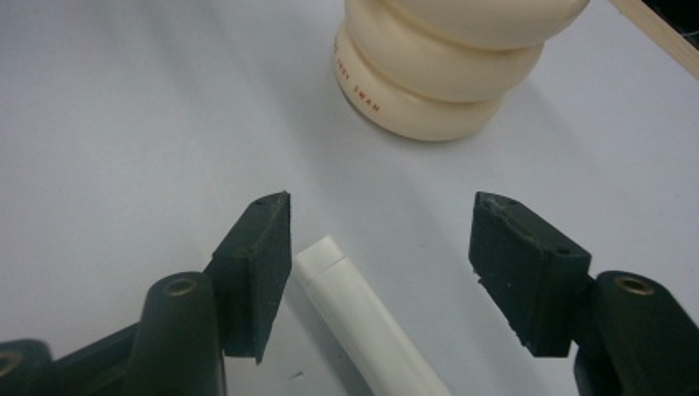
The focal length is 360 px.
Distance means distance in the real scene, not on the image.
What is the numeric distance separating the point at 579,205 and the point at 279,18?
0.217 metres

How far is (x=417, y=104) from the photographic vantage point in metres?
0.176

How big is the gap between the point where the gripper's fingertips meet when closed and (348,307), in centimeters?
4.3

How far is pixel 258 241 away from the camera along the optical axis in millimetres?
73

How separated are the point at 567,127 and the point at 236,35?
0.221 m

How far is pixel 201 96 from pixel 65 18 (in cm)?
8.9

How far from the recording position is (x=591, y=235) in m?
0.201

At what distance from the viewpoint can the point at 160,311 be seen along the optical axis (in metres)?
0.060

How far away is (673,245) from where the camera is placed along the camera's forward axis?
8.23 inches

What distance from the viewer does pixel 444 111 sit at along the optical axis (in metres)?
0.178

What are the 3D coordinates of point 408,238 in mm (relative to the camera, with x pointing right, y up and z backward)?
(29, -20, -178)

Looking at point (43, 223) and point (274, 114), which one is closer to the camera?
point (43, 223)

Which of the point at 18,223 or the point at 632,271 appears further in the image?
the point at 632,271

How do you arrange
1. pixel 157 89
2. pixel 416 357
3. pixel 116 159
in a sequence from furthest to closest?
pixel 157 89 → pixel 116 159 → pixel 416 357

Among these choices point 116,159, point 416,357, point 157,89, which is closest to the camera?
point 416,357

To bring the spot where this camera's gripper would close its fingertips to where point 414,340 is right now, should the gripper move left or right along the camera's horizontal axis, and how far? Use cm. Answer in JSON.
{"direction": "right", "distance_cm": 2.0}

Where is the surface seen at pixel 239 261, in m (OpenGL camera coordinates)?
(-0.021, -0.012, -0.068)

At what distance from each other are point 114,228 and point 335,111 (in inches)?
4.85

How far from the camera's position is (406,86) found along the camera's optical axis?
0.168 meters

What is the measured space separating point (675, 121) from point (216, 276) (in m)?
0.336

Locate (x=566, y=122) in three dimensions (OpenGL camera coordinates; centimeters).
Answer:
(14.6, 5.0, -23.9)

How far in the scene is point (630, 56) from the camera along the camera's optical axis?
11.38 inches

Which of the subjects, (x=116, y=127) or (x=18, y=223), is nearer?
(x=18, y=223)

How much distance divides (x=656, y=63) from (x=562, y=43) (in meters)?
0.086

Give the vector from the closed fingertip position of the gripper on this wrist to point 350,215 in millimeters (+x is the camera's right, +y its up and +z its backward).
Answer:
(-8, -2, -65)

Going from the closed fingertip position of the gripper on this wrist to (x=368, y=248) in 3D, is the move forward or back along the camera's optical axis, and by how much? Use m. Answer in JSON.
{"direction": "forward", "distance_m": 0.059}

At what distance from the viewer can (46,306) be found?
135mm
